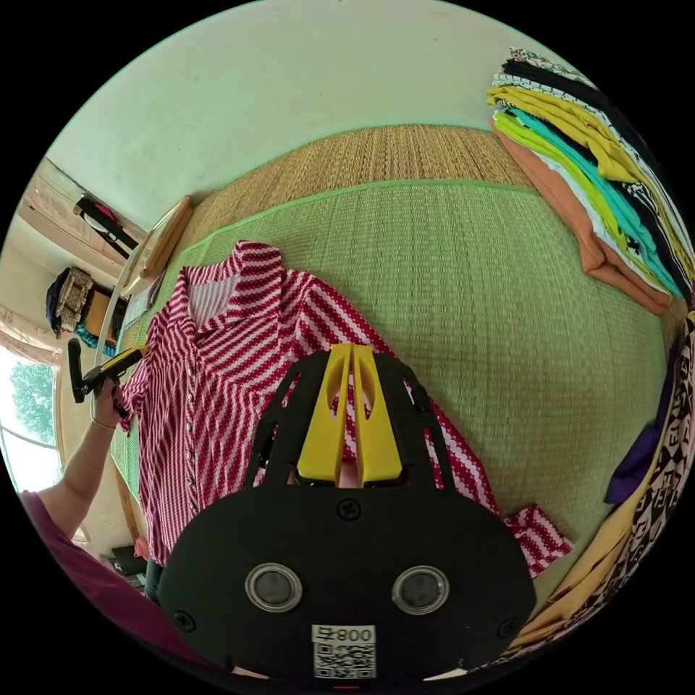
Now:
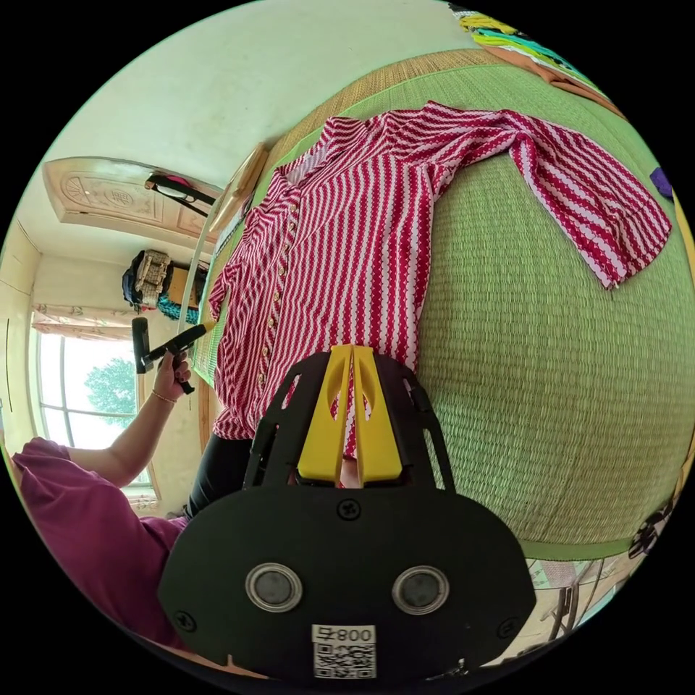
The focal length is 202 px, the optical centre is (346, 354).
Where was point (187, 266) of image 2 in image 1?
[108, 293]
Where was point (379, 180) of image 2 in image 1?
hidden
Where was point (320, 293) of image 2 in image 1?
hidden
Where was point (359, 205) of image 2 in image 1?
hidden
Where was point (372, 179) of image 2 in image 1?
hidden
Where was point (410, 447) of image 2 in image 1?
on the gripper
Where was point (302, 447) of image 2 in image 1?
on the gripper
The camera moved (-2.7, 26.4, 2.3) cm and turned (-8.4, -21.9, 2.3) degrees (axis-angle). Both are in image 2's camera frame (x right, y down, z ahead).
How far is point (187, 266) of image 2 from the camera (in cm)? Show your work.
In image 1: (108, 293)
Lens distortion: too large to triangulate
Depth ≈ 182.5 cm
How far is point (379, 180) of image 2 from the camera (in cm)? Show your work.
In image 1: hidden, so can't triangulate
Depth ≈ 18.5 cm
